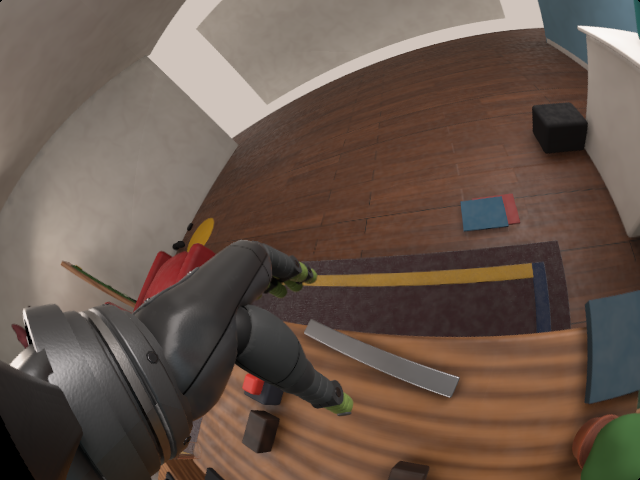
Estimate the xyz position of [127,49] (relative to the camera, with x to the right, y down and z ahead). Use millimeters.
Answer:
(-3223, -3189, 2150)

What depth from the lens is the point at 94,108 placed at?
2.357 meters

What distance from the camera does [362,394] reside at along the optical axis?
402 mm

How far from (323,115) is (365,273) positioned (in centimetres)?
273.0

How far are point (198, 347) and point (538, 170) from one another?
6.049ft

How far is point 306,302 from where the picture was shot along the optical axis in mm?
1592

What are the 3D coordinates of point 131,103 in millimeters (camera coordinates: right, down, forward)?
(-3483, -2522, 2951)

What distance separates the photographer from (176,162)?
12.586 feet

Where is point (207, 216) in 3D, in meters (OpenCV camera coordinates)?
(-1.863, -0.389, 3.667)

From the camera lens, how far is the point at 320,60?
4634 mm

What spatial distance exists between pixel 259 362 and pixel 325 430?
18.13 inches

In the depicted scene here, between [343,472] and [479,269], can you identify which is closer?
[343,472]

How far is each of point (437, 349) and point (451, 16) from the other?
589.2 centimetres

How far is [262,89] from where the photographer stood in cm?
564.3

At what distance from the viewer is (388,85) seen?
2.731 m

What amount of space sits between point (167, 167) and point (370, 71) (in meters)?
4.035

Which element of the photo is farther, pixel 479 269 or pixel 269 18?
pixel 269 18

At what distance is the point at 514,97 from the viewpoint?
142.5 cm

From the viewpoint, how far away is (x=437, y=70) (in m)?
2.324

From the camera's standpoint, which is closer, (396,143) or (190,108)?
(396,143)

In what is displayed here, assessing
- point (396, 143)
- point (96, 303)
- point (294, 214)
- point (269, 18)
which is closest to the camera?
point (396, 143)

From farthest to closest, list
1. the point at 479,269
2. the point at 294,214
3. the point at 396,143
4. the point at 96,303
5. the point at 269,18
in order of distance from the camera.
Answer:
1. the point at 269,18
2. the point at 96,303
3. the point at 294,214
4. the point at 396,143
5. the point at 479,269

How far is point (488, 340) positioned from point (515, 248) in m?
0.988
